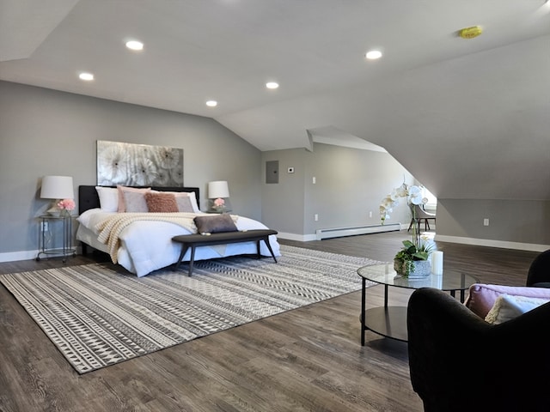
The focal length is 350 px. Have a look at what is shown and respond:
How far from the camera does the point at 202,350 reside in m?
2.15

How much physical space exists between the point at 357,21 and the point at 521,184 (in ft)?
14.2

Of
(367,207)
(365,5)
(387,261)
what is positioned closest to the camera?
(365,5)

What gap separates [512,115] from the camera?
4.15 m

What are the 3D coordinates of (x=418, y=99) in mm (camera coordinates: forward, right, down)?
(4398, 1800, -1338)

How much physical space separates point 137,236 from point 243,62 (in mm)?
2231

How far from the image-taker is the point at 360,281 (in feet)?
12.5

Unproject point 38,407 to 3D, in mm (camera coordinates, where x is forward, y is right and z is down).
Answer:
(1566, -1055, 898)

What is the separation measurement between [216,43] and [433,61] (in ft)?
7.48

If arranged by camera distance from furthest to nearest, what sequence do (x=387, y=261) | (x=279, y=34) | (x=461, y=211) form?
(x=461, y=211) > (x=387, y=261) > (x=279, y=34)

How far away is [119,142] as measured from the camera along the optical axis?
5629 mm

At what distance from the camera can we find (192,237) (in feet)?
13.1

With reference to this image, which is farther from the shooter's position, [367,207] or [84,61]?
[367,207]

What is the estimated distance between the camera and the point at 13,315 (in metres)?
2.68

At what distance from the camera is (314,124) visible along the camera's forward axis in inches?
233

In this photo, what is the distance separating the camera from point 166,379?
1.81 metres

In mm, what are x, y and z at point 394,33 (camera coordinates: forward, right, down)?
(3086, 1052, -1512)

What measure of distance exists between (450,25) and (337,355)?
2.76 metres

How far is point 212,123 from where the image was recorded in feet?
22.5

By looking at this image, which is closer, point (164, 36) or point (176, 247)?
point (164, 36)

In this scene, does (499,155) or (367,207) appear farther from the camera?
(367,207)

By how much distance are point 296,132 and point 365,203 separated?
2.74 metres

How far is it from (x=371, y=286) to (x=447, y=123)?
2.54m
